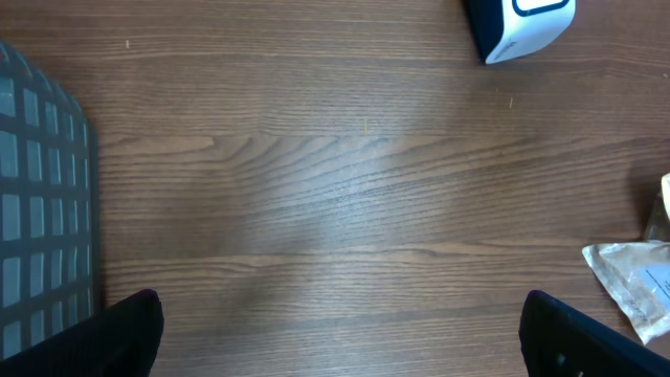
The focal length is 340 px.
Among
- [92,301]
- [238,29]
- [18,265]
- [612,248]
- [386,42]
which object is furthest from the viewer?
[612,248]

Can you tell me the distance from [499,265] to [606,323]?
0.515ft

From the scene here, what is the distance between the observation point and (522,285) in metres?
0.392

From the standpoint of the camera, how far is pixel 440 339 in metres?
0.372

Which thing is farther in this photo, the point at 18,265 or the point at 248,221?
the point at 248,221

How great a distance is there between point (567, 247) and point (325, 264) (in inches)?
11.58

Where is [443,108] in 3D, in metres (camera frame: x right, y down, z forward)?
(0.123, -0.094, 0.393)

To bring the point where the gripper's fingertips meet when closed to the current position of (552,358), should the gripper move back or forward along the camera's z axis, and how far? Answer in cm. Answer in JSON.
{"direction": "back", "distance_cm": 1.8}

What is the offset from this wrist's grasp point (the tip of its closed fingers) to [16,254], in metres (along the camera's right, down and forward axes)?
(-0.184, 0.004, 0.098)

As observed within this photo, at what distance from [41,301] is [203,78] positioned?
239 millimetres

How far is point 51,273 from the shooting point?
229 millimetres

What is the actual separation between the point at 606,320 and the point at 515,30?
1.170ft

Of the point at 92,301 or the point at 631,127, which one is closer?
the point at 92,301

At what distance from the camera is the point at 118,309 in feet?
0.257

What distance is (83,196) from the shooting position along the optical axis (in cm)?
28.4

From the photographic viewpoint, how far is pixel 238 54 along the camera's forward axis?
0.361m

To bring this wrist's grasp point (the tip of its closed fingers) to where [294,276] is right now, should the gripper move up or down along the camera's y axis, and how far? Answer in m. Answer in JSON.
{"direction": "down", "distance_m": 0.057}

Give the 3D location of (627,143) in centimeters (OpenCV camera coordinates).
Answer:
(37.2, -5.8, 43.0)

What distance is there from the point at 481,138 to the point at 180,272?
1.179 ft

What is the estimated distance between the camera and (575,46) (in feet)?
1.406

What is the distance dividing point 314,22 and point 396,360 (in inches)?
14.96

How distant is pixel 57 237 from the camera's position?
238mm

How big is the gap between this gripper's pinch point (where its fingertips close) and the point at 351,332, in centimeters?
28.7

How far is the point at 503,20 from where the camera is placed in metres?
0.346

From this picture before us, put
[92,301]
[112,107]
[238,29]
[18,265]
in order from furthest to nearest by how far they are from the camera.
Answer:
1. [238,29]
2. [112,107]
3. [92,301]
4. [18,265]

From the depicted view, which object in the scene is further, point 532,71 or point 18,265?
point 532,71

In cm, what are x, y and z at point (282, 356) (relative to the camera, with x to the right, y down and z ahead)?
(-5.6, 17.0, 34.5)
